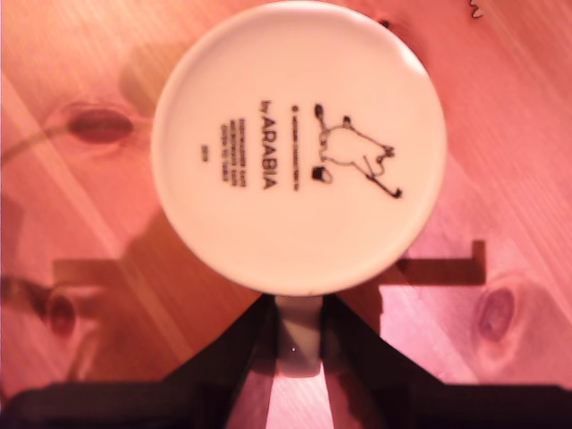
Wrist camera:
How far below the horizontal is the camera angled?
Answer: 88°
